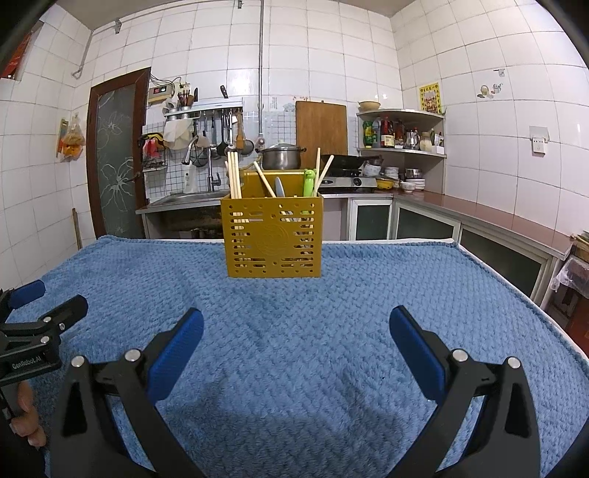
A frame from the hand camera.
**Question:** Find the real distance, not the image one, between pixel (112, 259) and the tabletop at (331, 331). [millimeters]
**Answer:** 503

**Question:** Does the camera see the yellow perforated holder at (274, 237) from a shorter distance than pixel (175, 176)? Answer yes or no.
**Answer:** yes

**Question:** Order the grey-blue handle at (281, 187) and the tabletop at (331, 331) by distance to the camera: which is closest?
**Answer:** tabletop

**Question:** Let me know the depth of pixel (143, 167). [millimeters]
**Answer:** 1292

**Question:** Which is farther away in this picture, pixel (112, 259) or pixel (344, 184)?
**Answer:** pixel (344, 184)

